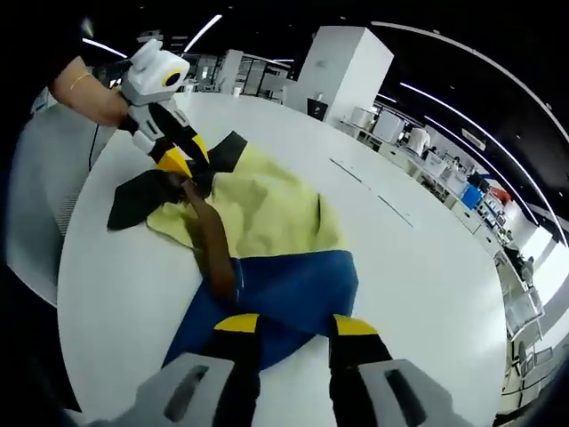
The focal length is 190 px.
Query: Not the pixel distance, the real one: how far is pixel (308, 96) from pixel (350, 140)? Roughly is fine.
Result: 237 centimetres
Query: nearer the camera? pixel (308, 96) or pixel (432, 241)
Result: pixel (432, 241)
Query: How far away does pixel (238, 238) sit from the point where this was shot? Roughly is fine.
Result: 16 centimetres
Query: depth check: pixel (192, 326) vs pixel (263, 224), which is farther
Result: pixel (263, 224)
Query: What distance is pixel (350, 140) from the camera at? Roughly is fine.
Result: 88 centimetres
